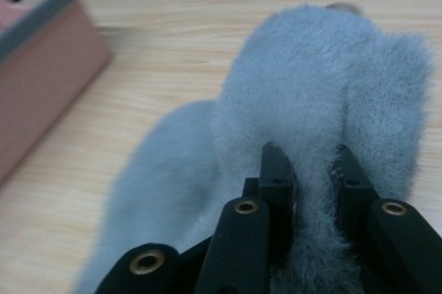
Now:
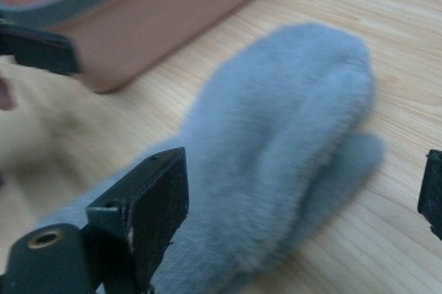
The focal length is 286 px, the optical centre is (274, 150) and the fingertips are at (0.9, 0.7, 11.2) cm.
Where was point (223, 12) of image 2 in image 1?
[74, 94]
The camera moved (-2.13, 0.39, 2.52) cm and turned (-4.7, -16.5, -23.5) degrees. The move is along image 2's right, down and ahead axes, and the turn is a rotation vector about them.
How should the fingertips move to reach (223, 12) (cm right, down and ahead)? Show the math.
Same point in image 1: (74, 94)
Lens distortion: small, but the shift is too small to rely on once the turn is undone
Estimated depth ≈ 31.7 cm
Right of the camera = (x − centre x) × depth / focal length = (223 − 274) × 31.7 / 286 = -5.7 cm
Down from the camera = (y − centre y) × depth / focal length = (12 − 150) × 31.7 / 286 = -15.3 cm
From the fingertips = (right, down, depth) − fingertips = (-5.7, -15.3, 31.7) − (0.9, 0.7, 11.2) = (-6.6, -16.0, 20.5) cm
Would the fingertips close on that exact spot? no
